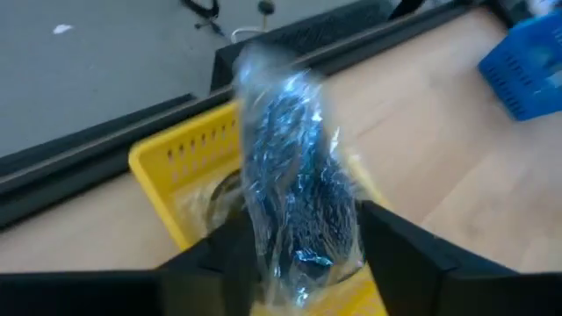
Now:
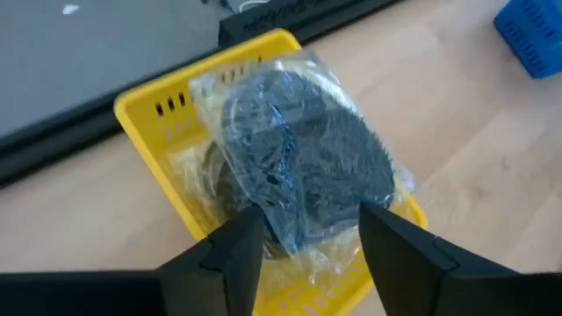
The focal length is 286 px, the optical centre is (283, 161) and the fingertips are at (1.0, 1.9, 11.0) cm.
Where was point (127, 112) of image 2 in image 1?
[140, 161]
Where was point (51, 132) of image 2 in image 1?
[51, 179]
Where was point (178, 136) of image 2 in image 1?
[185, 177]
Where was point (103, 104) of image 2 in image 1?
[106, 150]
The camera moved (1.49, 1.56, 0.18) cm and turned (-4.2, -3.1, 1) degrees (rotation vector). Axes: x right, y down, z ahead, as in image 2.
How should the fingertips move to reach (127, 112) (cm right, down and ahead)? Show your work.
Same point in image 1: (140, 161)
Lens distortion: small
Corrected for the turn = (140, 161) rotated by (4.2, 3.1, -1) degrees = (158, 143)
Shift in x = 158 - 127 = 31 px
Pixels from centre = 158 - 283 = -125 px
Depth = (focal length × move right - pixels from centre × move ahead) / shift = (286 × 1.49 - (-125) × 0.18) / 31 = (426.14 - (-22.5)) / 31 = 448.64 / 31 = 14.5 cm
Right of the camera = (x - centre x) × depth / focal length = (127 - 283) × 14.5 / 286 = -7.9 cm
Down from the camera = (y - centre y) × depth / focal length = (112 - 161) × 14.5 / 286 = -2.5 cm
Offset = (right, down, depth) - fingertips = (-7.9, -2.5, 14.5) - (1.0, 1.9, 11.0) = (-8.9, -4.4, 3.5) cm
Is that point where the fingertips would close? no
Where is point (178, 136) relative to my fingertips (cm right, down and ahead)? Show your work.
Same point in image 1: (185, 177)
Lens distortion: small
Corrected for the turn = (185, 177) rotated by (4.2, 3.1, -1) degrees = (202, 157)
Shift in x = 202 - 178 = 24 px
Pixels from centre = 202 - 283 = -81 px
Depth = (focal length × move right - pixels from centre × move ahead) / shift = (286 × 1.49 - (-81) × 0.18) / 24 = (426.14 - (-14.58)) / 24 = 440.72 / 24 = 18.4 cm
Right of the camera = (x - centre x) × depth / focal length = (178 - 283) × 18.4 / 286 = -6.8 cm
Down from the camera = (y - centre y) × depth / focal length = (136 - 161) × 18.4 / 286 = -1.6 cm
Offset = (right, down, depth) - fingertips = (-6.8, -1.6, 18.4) - (1.0, 1.9, 11.0) = (-7.8, -3.5, 7.4) cm
Is that point where the fingertips would close? no
